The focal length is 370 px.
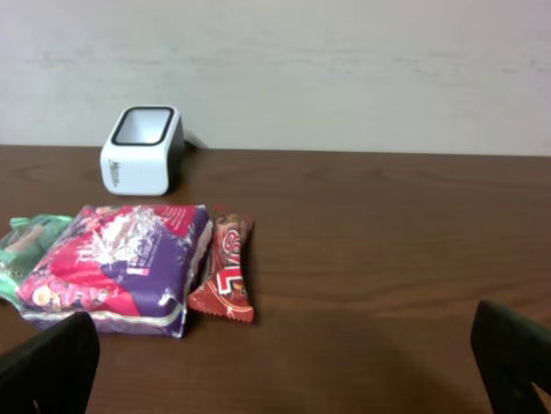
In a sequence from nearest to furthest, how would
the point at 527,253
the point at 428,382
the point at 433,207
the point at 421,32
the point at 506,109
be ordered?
the point at 428,382 → the point at 527,253 → the point at 433,207 → the point at 421,32 → the point at 506,109

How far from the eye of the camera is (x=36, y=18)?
0.533 metres

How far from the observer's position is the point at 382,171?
53.9cm

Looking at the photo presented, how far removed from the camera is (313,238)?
0.407 metres

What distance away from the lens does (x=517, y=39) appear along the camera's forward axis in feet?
1.598

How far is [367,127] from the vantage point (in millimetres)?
569

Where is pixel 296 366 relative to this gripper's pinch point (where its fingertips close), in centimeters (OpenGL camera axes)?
(1.5, -8.3, -18.0)

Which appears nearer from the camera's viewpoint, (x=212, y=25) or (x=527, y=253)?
(x=527, y=253)

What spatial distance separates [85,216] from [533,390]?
0.356 m

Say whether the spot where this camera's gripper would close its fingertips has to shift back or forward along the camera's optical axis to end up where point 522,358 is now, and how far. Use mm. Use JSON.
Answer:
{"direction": "back", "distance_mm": 17}

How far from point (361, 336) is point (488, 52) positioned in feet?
1.419

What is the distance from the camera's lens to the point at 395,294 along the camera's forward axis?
33.3 centimetres

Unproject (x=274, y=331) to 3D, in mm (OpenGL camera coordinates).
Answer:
(-1, -101, -301)

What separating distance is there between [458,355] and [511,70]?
422 millimetres

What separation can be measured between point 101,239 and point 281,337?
170 mm

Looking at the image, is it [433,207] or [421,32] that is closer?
[433,207]

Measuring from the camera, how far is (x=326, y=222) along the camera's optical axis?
0.432 meters

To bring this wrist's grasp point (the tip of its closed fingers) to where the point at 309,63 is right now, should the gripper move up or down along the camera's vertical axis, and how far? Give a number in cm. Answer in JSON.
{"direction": "up", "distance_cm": 23.8}

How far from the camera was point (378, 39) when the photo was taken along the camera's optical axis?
50.4cm

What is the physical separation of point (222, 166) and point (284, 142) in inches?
4.26

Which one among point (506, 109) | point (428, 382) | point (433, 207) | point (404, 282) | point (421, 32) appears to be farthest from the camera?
point (506, 109)

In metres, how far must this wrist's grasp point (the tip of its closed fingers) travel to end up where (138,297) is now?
0.205

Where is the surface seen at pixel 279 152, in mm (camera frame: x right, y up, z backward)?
(6, 88, -599)

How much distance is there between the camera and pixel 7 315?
1.041 feet

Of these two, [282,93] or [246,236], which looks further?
[282,93]

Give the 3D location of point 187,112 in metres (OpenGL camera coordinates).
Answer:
(-0.138, 0.148, -0.583)

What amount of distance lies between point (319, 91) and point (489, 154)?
0.932ft
